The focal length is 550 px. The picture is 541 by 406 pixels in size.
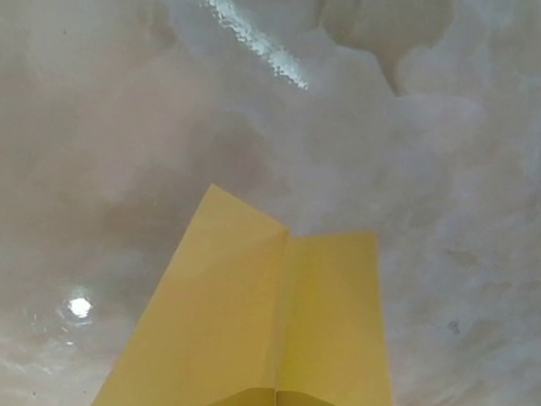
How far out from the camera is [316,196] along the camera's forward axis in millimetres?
163

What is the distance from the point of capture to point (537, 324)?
278mm

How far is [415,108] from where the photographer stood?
0.16 metres

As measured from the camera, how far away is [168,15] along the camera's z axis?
0.12 meters

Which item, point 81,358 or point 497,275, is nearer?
point 81,358

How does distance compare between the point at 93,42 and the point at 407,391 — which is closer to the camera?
the point at 93,42

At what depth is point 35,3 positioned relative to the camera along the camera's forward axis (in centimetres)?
10.5

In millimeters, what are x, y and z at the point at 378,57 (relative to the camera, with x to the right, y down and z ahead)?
(28, -37, 141)

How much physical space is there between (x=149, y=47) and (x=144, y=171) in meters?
0.03

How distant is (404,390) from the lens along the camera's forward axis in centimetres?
26.9

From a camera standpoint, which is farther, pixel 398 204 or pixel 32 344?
pixel 398 204

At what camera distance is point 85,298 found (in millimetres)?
155

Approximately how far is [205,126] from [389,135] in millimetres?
56

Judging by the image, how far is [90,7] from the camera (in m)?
0.11

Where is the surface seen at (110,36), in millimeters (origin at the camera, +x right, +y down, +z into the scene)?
(-33, -34, 113)

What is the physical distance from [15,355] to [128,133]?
0.08 metres

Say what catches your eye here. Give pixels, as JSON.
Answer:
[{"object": "paper", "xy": [267, 304]}]

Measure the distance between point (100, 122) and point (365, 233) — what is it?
8.3 centimetres
